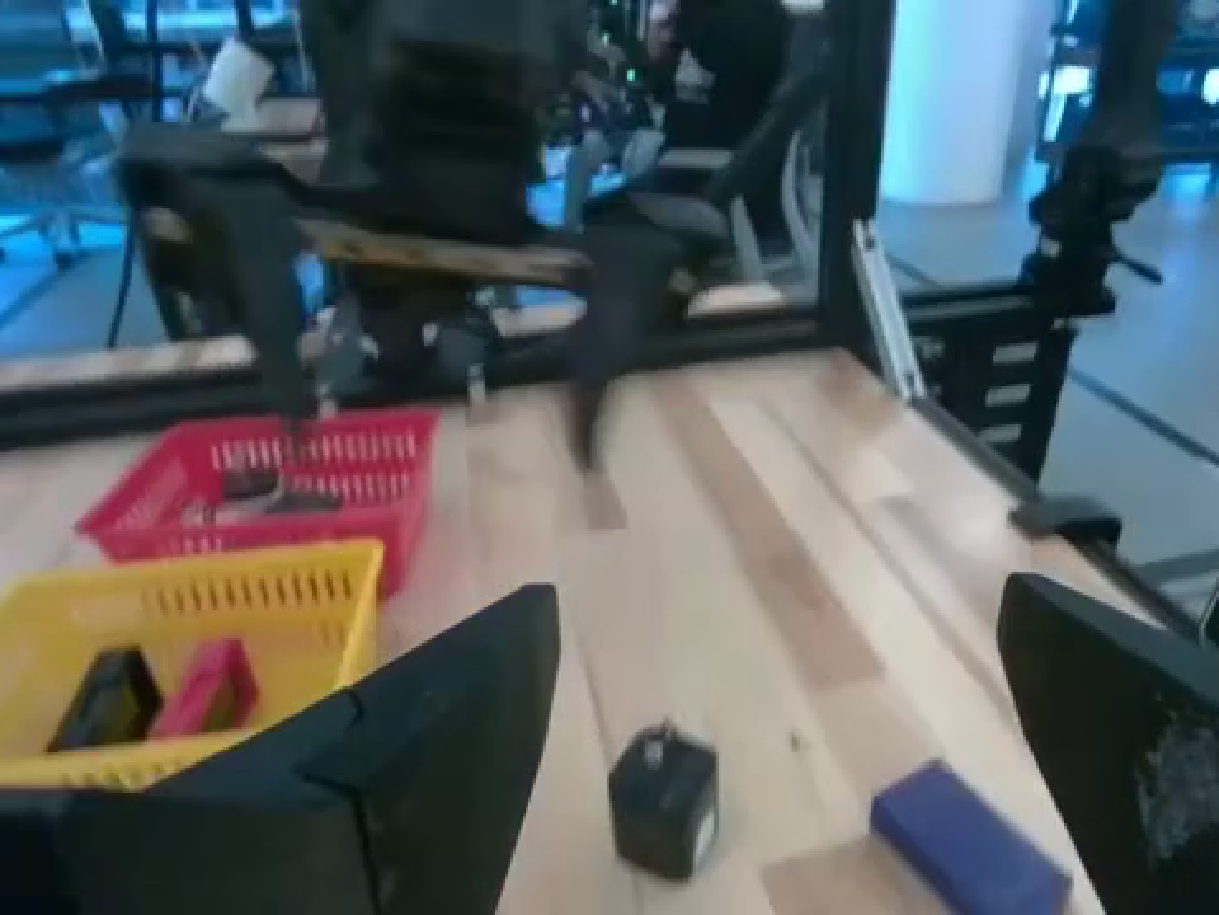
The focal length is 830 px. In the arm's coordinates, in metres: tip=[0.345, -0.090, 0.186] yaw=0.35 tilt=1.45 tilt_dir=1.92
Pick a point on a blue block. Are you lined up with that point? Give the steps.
Blue block: at (963, 834)
Going straight down, the gripper lands: below the image
Offset right in the image ≈ 0.073 m
Offset up in the image ≈ 0.106 m
Image right, in the arm's axes = (cos(yaw), sin(yaw)) = (cos(0.35), sin(0.35)) = (0.939, 0.343)
Image up, in the arm's axes = (-sin(yaw), cos(yaw)) = (-0.343, 0.939)
Move = offset right * image right + offset up * image up = 0.073 * (0.939, 0.343) + 0.106 * (-0.343, 0.939) = (0.032, 0.125) m
New position = tip + move = (0.345, -0.090) + (0.032, 0.125) = (0.377, 0.035) m
Distance to move = sqrt(0.032^2 + 0.125^2) = 0.129 m
Lined up (within 0.02 m)? 0.129 >= 0.02, so no
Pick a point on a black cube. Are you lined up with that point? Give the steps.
Black cube: at (664, 794)
Going straight down, the gripper lands: below the image
Offset right in the image ≈ -0.031 m
Offset up in the image ≈ 0.108 m
Image right, in the arm's axes = (cos(yaw), sin(yaw)) = (cos(0.35), sin(0.35)) = (0.939, 0.343)
Image up, in the arm's axes = (-sin(yaw), cos(yaw)) = (-0.343, 0.939)
Move = offset right * image right + offset up * image up = -0.031 * (0.939, 0.343) + 0.108 * (-0.343, 0.939) = (-0.066, 0.091) m
New position = tip + move = (0.345, -0.090) + (-0.066, 0.091) = (0.279, 0.001) m
Distance to move = sqrt((-0.066)^2 + 0.091^2) = 0.112 m
Lined up (within 0.02 m)? 0.112 >= 0.02, so no
